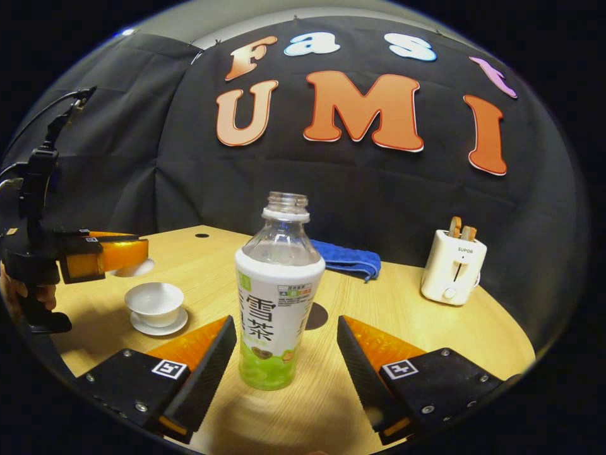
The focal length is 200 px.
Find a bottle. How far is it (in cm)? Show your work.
Pixel: (279, 261)
Endpoints: (238, 292), (317, 288)
Span in the image = √((317 - 238)² + (292 - 288)²) = 79 px
True span ≈ 4.9 cm
Depth = focal length · true span / span in the image = 200 · 4.9 / 79 = 12.4 cm
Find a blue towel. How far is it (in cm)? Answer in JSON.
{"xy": [347, 260], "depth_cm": 49.3}
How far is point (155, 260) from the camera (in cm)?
43.2
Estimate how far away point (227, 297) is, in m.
0.330
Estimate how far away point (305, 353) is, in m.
0.213
